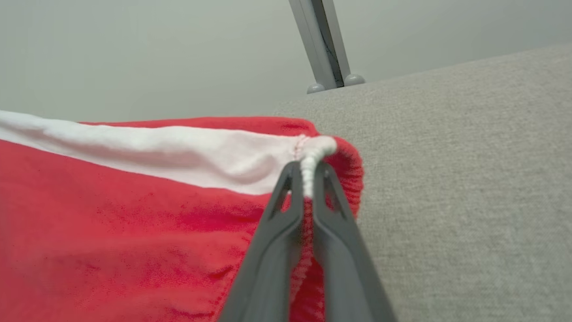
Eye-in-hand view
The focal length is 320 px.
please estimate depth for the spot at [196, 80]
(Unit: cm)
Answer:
67.6 cm
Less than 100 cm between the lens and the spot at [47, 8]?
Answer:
yes
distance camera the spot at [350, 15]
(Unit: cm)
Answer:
53.7 cm
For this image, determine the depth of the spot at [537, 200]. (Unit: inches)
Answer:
5.4 in
